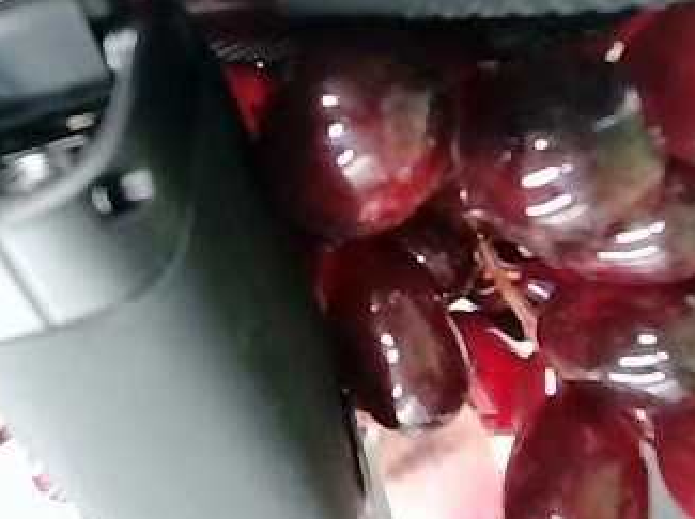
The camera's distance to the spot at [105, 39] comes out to 56 mm.
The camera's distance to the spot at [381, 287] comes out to 85 mm.
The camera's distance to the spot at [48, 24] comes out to 53 mm.
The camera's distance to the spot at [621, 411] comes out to 96 mm.
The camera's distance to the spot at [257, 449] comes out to 72 mm.
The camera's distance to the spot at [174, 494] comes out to 71 mm.
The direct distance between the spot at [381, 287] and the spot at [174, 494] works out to 36 mm.
